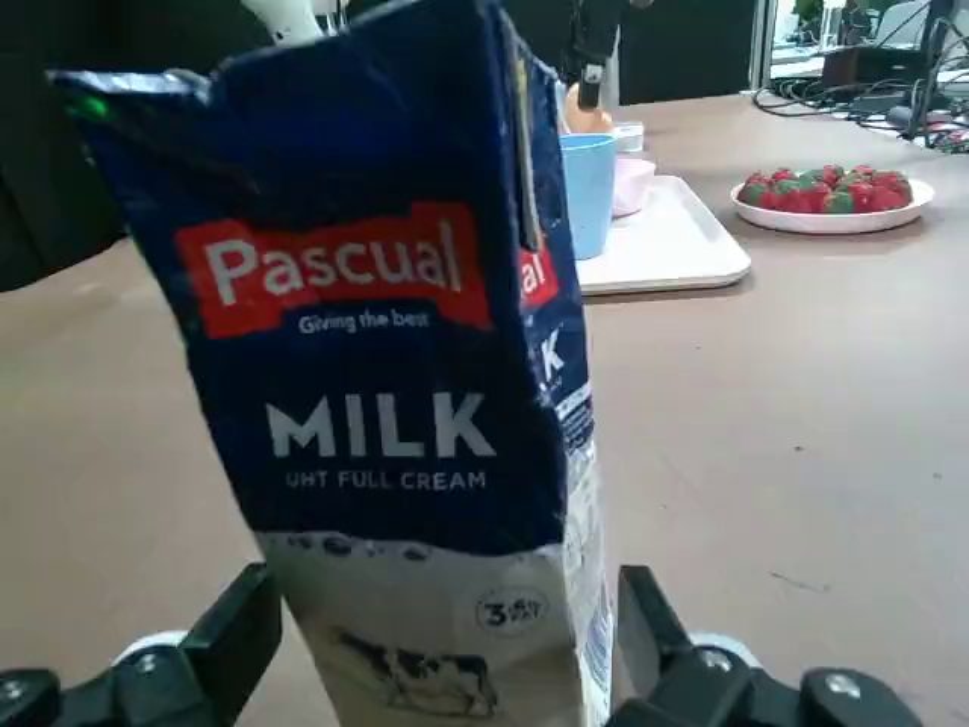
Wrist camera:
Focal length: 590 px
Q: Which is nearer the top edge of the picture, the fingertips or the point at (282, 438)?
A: the point at (282, 438)
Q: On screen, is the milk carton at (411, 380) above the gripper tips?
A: yes
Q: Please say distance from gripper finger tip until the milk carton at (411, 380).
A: around 8 cm
